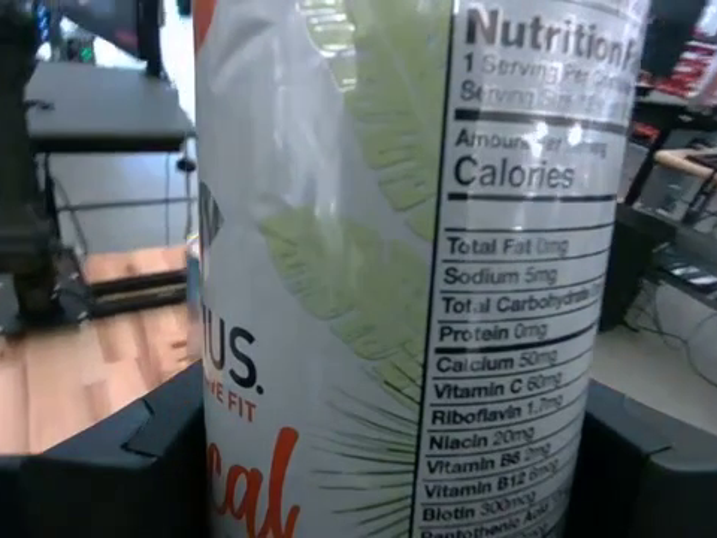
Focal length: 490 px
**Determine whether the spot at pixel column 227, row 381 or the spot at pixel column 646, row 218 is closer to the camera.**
Going with the spot at pixel column 227, row 381.

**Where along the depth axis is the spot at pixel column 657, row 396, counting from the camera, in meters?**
Around 2.144m.

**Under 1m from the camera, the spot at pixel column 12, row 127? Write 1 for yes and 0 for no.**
1

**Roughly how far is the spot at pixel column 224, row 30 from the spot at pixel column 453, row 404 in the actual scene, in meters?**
About 0.050m.

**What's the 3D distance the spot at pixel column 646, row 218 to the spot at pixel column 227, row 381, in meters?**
Somewhere around 2.660m.

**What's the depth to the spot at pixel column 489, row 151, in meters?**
0.051m, roughly.

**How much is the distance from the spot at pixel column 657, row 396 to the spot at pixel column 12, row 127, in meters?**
I'd say 2.441m.

